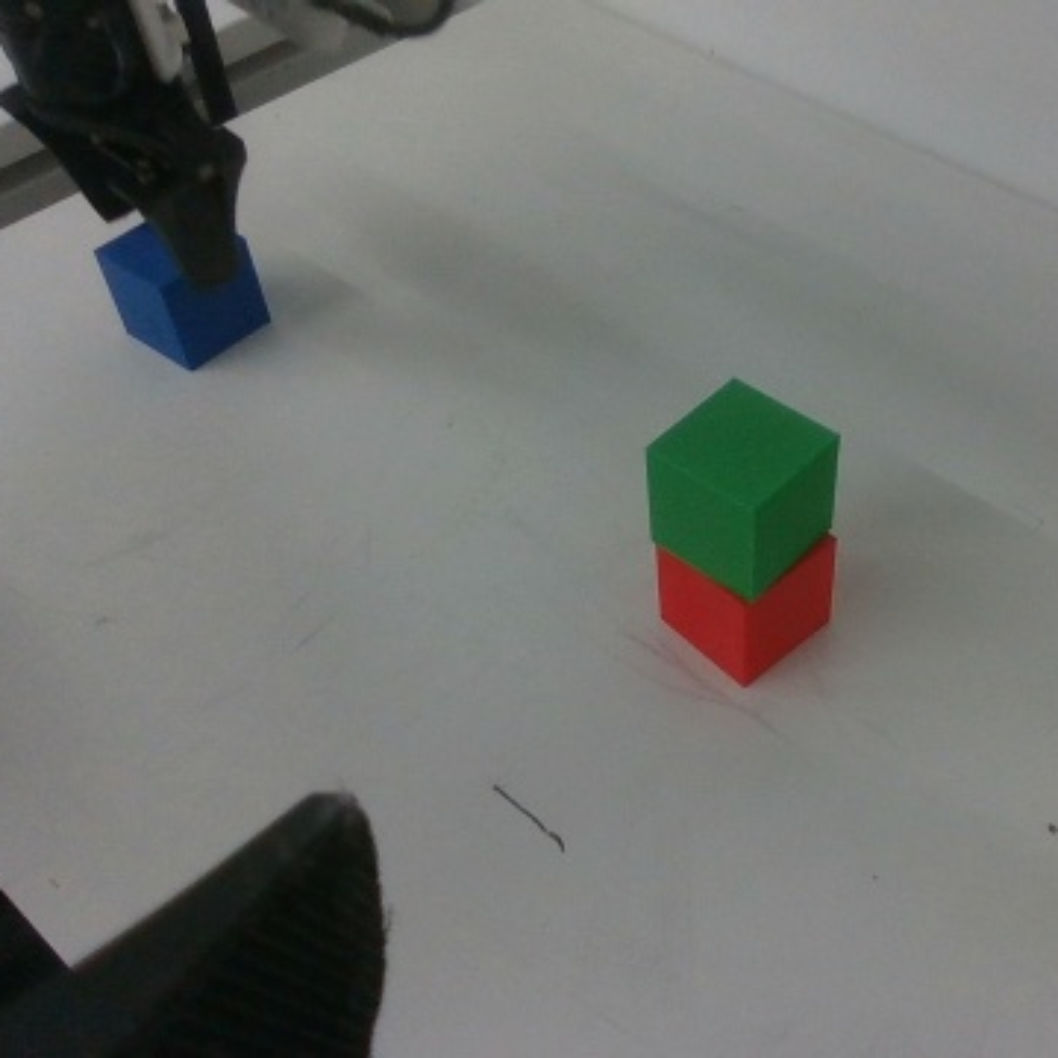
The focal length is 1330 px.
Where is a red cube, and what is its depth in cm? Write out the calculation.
Pixel: (736, 630)
Edge pixels: (667, 618), (831, 606)
Apparent size = sqrt((831 - 667)^2 + (618 - 606)^2) = 164 px
Actual size ≈ 6.6 cm
Distance = focal length * actual size / apparent size = 1330 * 6.6 / 164 = 53.5 cm
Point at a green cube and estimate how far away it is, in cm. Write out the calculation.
Pixel: (745, 459)
Edge pixels: (693, 565), (785, 407)
Apparent size = sqrt((785 - 693)^2 + (565 - 407)^2) = 183 px
Actual size ≈ 6.7 cm
Distance = focal length * actual size / apparent size = 1330 * 6.7 / 183 = 48.7 cm
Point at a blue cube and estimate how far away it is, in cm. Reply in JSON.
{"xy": [180, 318], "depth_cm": 62.8}
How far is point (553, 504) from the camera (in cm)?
58.7
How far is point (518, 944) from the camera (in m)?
0.454
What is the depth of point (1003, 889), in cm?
46.9
